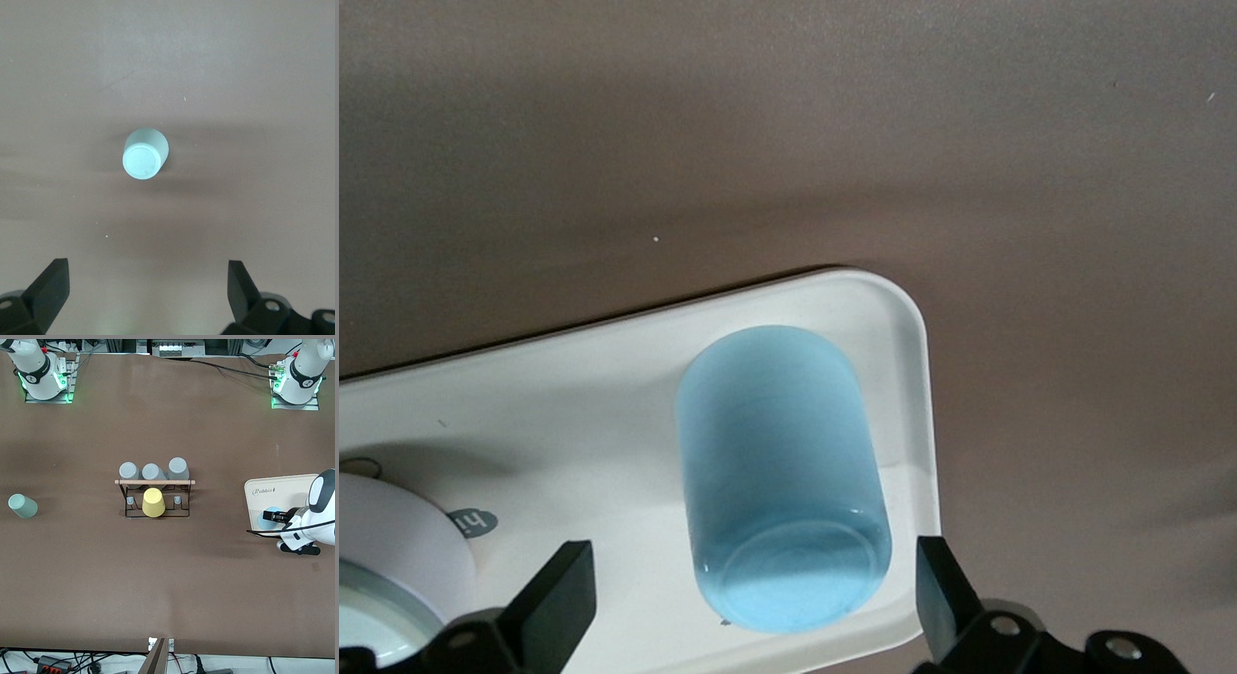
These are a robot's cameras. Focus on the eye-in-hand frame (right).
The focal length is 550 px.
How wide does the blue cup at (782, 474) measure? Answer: Somewhere near 6.0 cm.
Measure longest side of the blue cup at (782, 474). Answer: 10.2 cm end to end.
